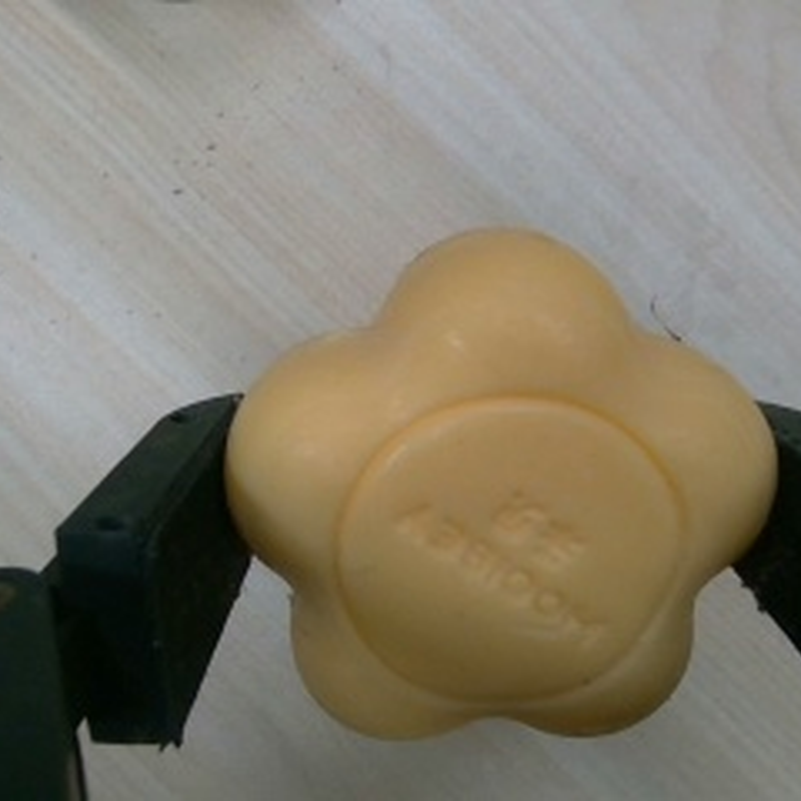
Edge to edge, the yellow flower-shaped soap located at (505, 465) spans 5 centimeters.
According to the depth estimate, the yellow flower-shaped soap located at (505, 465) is 7 centimeters from the camera.
